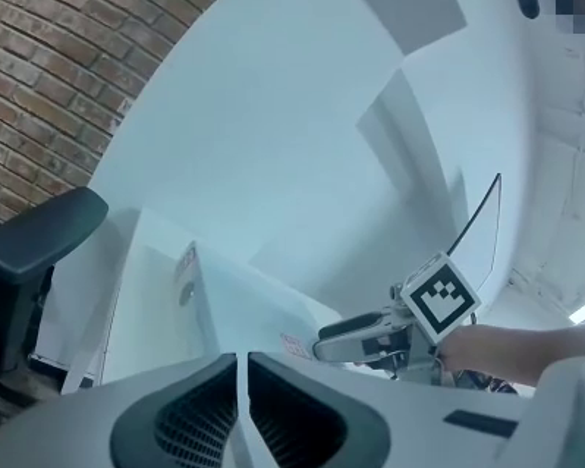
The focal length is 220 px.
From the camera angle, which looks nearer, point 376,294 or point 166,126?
point 166,126

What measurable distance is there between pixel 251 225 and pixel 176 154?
0.236m

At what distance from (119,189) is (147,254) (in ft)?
0.602

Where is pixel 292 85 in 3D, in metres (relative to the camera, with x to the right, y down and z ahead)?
(0.012, -0.315, 0.433)

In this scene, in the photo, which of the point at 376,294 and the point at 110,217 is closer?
the point at 110,217

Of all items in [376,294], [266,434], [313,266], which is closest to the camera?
[266,434]

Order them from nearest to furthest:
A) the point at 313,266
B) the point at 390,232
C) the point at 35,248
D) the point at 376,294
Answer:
the point at 35,248 < the point at 313,266 < the point at 390,232 < the point at 376,294

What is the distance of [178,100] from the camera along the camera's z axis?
1.125 ft

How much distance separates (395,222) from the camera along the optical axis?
1.094 m

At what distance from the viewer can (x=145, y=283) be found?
23.9 cm

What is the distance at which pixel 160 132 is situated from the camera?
1.149 ft

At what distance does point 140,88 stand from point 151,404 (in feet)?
2.155

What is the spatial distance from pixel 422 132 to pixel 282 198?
0.626 metres

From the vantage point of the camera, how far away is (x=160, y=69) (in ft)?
0.999

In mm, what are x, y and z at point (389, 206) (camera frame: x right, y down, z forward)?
(449, -129, 1025)

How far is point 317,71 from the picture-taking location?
442mm

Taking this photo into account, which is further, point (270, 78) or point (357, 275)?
point (357, 275)

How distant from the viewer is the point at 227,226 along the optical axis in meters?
0.500

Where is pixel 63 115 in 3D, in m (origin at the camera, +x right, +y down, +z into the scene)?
(-0.558, -0.326, 0.340)

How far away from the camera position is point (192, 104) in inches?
14.14

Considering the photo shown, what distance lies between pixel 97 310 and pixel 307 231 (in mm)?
737

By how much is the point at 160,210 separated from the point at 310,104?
15.81 inches

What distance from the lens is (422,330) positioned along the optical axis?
21.2 cm
